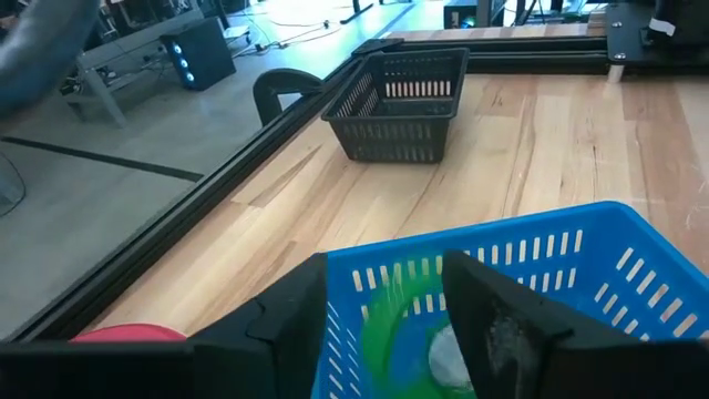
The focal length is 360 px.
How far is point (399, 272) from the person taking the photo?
0.585ft

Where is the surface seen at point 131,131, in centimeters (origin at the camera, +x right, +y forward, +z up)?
(-177.1, 279.7, 56.3)

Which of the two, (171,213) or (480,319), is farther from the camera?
(171,213)

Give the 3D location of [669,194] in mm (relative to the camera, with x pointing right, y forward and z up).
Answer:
(213, 241, 6)

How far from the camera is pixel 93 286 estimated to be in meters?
0.247

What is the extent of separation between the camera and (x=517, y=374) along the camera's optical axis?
0.220 ft

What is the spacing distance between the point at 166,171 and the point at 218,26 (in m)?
1.728

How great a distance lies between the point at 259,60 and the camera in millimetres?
3631

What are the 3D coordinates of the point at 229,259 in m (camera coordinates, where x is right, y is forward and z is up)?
(-0.095, 0.268, -0.043)

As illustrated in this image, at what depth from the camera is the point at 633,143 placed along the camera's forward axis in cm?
29.0

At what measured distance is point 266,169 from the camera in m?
0.361

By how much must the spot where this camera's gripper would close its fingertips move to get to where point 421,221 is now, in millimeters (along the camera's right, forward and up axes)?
(37, 155, 6)

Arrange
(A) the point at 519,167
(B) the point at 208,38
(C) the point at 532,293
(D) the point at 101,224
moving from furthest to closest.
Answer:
1. (B) the point at 208,38
2. (D) the point at 101,224
3. (A) the point at 519,167
4. (C) the point at 532,293

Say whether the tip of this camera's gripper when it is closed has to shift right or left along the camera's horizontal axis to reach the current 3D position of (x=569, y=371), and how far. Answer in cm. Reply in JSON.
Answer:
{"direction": "right", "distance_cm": 2.2}

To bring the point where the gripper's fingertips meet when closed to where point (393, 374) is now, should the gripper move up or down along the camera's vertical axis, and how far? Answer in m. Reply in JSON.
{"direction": "down", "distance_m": 0.067}

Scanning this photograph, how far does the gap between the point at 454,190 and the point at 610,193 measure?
4.24 inches

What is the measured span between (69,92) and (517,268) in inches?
157.97

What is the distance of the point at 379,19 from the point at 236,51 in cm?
162.8

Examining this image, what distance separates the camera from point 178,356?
0.034 meters

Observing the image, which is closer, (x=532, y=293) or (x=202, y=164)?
(x=532, y=293)

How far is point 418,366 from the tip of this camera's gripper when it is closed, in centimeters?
9.7

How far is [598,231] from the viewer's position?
0.169 metres

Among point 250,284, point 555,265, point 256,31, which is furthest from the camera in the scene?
point 256,31

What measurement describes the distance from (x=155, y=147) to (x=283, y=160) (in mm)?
2508

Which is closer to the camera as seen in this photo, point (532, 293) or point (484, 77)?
point (532, 293)

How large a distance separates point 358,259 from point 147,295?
175 mm

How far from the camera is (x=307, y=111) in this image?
42.4 cm
